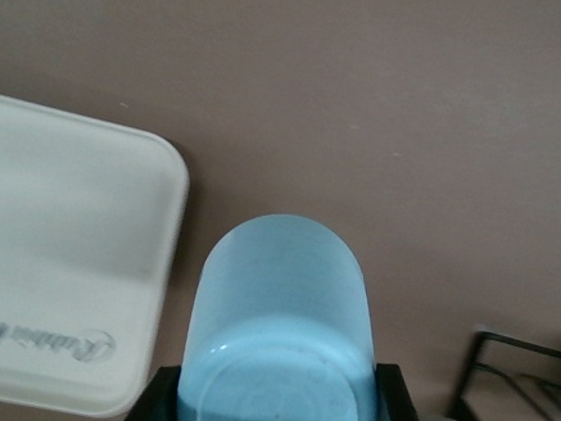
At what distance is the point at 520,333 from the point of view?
0.397 meters

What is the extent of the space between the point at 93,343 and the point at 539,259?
35.3 cm

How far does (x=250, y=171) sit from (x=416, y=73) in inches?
5.52

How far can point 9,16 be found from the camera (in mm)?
341

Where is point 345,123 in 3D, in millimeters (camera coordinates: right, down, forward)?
(48, -63, 361)

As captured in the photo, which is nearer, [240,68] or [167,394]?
[167,394]

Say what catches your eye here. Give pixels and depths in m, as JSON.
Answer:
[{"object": "cup", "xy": [277, 371], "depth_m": 0.139}]

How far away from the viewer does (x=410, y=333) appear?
1.291 feet

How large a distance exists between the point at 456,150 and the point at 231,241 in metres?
0.232

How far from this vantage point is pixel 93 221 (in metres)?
0.367

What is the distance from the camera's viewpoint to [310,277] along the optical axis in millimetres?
166

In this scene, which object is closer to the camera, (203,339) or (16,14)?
(203,339)

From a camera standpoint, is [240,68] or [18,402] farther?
[18,402]

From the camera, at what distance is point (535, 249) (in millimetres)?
384

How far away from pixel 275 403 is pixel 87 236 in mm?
269

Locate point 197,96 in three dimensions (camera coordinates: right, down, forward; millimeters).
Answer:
(-59, -80, 354)

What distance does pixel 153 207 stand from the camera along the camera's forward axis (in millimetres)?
366

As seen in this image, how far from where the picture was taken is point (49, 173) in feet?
1.181
